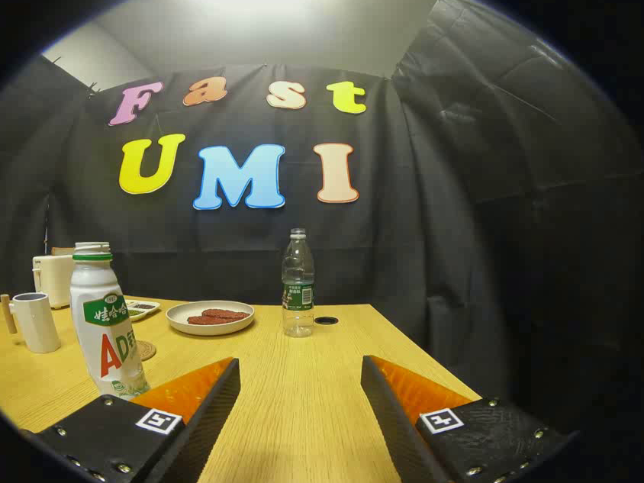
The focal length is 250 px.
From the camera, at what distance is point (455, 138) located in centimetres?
75.6

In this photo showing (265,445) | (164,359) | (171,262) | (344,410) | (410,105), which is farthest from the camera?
(410,105)

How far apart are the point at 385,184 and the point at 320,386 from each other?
2.958 feet

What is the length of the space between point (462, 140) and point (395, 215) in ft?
1.417

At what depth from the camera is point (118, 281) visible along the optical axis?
75.9cm

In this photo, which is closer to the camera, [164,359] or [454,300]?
[164,359]

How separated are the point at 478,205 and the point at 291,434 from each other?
858mm

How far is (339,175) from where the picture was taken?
3.191 ft

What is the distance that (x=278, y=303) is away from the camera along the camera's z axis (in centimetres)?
86.9

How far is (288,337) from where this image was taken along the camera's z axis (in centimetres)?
44.2

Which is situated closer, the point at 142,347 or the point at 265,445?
the point at 265,445

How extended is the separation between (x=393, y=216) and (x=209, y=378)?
92.5cm

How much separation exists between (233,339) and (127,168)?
100.6cm

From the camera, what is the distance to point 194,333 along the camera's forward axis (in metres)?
0.403

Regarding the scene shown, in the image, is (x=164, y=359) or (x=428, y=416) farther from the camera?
(x=164, y=359)

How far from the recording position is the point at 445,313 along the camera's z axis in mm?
762

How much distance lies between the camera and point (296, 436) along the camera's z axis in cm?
15.1

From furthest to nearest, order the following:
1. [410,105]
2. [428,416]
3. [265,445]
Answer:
[410,105] > [265,445] > [428,416]

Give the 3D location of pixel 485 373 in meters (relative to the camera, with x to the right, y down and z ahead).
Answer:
(0.555, 0.475, 0.578)

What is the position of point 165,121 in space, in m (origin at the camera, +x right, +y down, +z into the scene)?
(-0.710, -0.674, 0.878)

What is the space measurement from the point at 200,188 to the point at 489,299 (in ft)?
3.674

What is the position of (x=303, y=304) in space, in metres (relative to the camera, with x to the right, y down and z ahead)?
(-0.034, 0.133, 0.451)

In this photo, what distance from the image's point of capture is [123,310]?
0.158m
